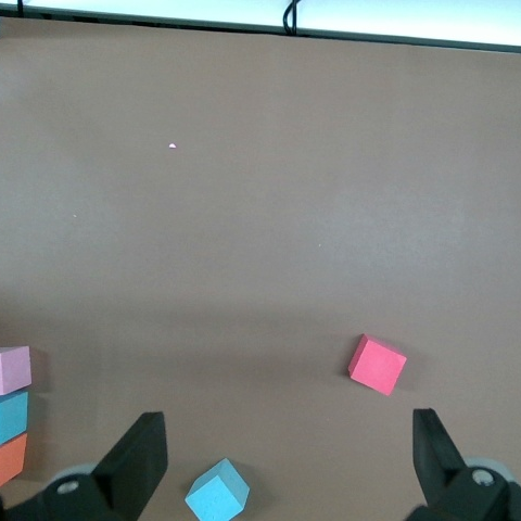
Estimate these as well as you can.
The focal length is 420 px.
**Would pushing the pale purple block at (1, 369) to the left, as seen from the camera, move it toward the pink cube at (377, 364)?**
no

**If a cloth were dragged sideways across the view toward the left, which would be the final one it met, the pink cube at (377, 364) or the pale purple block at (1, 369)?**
the pale purple block

